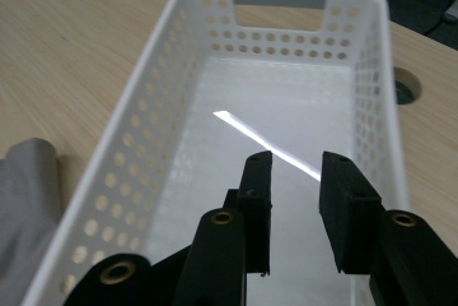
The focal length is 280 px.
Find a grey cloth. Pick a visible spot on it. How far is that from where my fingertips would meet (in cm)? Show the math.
Where the fingertips would meet: pixel (291, 169), depth ≈ 11.2 cm
Grey cloth: pixel (31, 208), depth ≈ 20.2 cm
Forward = object depth - fingertip depth = 20.2 - 11.2 = 9.0 cm
Right of the fingertips ≈ -18.4 cm
Down from the fingertips ≈ 3.4 cm
Straight-line distance = √(forward² + right² + down²) = √(9.0² + (-18.4)² + 3.4²) = 20.8 cm
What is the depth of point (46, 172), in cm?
20.9
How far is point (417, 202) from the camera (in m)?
0.21
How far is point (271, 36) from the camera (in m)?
0.27
